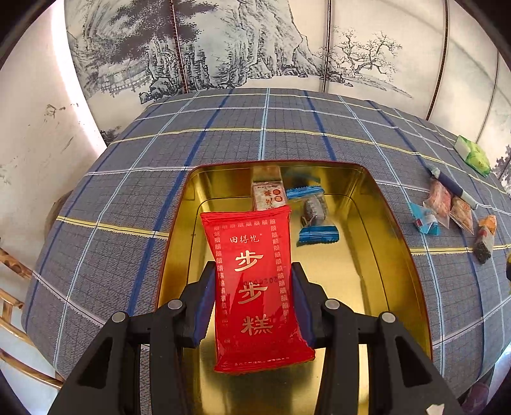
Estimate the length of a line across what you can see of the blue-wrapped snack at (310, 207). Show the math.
Real size ≈ 5.7 cm
Edges: (305, 186), (319, 242)
Size in pixels = √((319 − 305)² + (242 − 186)²) = 58 px
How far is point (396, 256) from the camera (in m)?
0.128
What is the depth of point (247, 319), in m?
0.102
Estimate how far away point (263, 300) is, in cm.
10.6
